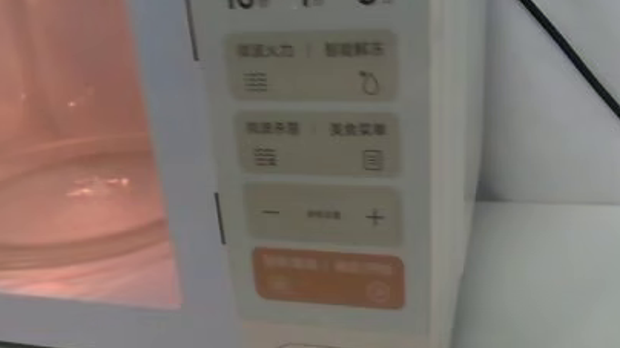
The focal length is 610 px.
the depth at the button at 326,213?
218mm
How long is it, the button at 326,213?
57mm
